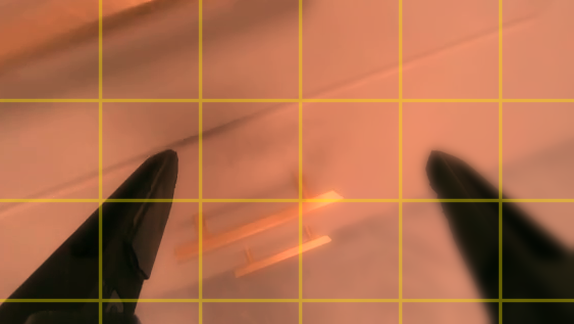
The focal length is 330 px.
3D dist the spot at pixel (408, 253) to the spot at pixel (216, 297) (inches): 16.7
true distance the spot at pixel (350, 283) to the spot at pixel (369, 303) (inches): 2.1
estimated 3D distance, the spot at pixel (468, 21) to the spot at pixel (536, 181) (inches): 27.5
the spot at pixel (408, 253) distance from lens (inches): 28.0
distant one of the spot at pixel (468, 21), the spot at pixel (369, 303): spot at pixel (369, 303)
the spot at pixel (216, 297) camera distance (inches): 28.5
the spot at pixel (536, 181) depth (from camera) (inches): 29.2
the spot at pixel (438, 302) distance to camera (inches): 26.6
